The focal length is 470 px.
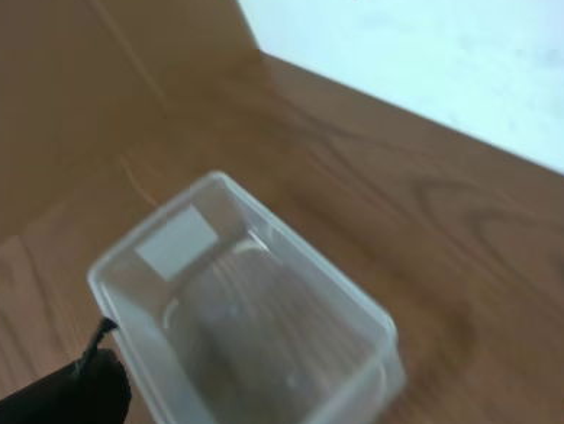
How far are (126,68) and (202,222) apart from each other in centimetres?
39.0

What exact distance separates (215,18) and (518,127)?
573mm

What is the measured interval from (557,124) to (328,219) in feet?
0.916

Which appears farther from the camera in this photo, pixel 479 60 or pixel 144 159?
pixel 144 159

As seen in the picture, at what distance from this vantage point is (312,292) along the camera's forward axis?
52.4cm

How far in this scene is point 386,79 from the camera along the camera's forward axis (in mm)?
642

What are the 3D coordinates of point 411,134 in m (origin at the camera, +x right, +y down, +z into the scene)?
(0.176, -0.105, 0.622)

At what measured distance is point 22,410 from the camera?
7.4cm

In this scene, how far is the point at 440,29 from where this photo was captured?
0.484 m

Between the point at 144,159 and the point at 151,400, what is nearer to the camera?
the point at 151,400

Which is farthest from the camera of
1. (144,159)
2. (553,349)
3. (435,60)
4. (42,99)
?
(144,159)

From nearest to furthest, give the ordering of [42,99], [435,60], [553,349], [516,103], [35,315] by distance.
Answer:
[553,349], [516,103], [435,60], [35,315], [42,99]

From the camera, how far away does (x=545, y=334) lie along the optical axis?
384 mm

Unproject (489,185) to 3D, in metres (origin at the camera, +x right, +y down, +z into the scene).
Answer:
(0.238, -0.031, 0.513)

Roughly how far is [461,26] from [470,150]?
160mm

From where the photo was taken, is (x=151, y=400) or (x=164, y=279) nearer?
(x=151, y=400)

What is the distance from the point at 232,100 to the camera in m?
0.878

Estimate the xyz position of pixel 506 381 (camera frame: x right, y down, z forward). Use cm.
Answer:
(19.1, 14.4, 37.5)

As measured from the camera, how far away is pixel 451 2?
17.44 inches

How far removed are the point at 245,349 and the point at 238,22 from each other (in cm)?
60.6

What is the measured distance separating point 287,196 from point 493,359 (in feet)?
1.127

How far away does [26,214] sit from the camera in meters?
0.850

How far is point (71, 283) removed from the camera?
0.717m
